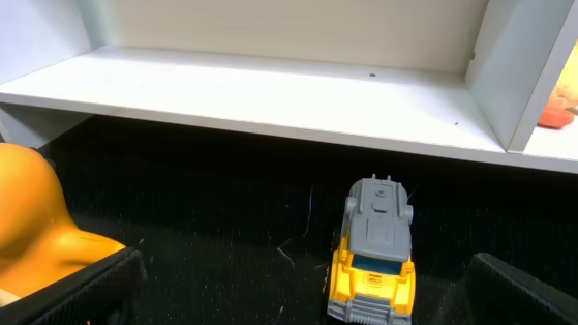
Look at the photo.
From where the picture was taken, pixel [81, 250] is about 8.0 inches away.
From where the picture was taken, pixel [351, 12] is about 16.4 inches away.
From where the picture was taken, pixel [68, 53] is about 17.9 inches away.
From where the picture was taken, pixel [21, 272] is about 7.4 inches away.
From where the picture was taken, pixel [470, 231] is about 12.5 inches away.
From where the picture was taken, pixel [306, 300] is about 10.1 inches away.
